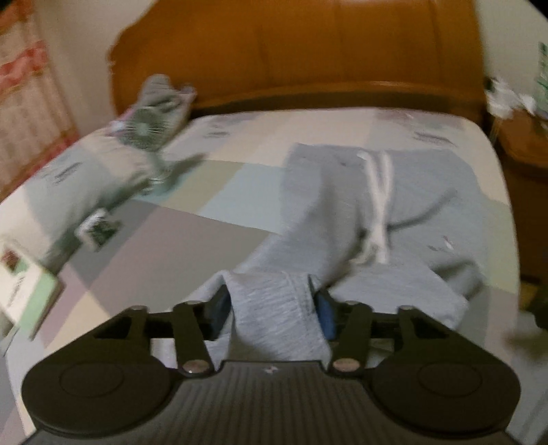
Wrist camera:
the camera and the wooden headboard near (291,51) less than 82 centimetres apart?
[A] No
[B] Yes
[B]
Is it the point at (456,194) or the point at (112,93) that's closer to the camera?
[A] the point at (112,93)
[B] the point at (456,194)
[B]
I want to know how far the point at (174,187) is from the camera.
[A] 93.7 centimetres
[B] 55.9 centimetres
[B]
